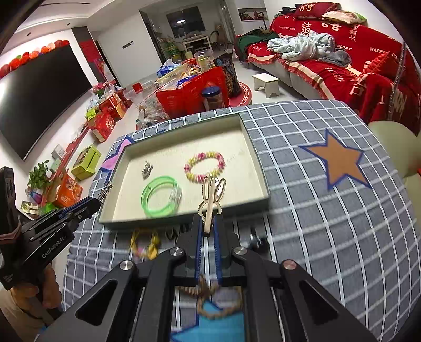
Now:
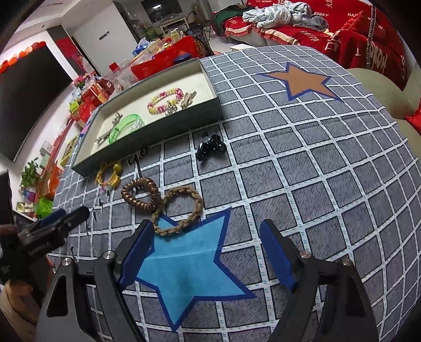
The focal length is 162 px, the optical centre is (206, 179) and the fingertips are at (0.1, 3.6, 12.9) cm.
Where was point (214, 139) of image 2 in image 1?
[262, 242]
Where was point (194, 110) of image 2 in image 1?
[245, 205]
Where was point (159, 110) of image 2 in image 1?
[199, 179]
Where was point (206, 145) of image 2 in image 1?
[253, 247]
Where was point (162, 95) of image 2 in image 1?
[200, 156]
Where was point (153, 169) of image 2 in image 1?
[197, 256]
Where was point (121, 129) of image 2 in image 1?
[153, 187]
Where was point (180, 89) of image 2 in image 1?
[221, 155]
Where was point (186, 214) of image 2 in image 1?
[230, 301]
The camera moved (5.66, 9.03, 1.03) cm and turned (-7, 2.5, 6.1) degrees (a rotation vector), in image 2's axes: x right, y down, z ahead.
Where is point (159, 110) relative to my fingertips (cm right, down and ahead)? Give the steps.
Same point in image 1: (199, 179)
Lens distortion: too large to triangulate
Depth ≈ 25.9 cm
Right of the camera ≈ -8.2 cm
Down from the camera ≈ -12.2 cm
From the fingertips = (right, down, depth) - fingertips = (-8.2, -12.2, 25.9) - (0.1, 3.6, 12.9) = (-8.3, -15.8, 13.0) cm
Between the fingers? no
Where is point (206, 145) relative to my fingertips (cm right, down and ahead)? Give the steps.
Same point in image 1: (253, 247)
Lens distortion: too large to triangulate
Depth ≈ 17.7 cm
Right of the camera ≈ 0.0 cm
Down from the camera ≈ -3.9 cm
From the fingertips = (right, down, depth) - fingertips = (0.0, -3.9, 17.7) - (0.1, 3.6, 12.9) = (-0.1, -7.5, 4.8) cm
Between the fingers? no
